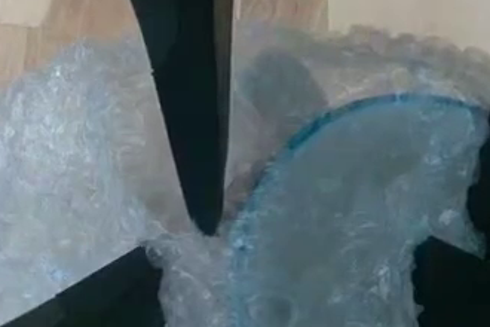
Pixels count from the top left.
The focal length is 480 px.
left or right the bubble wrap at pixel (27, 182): left
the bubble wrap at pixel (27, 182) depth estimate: 0.190 m
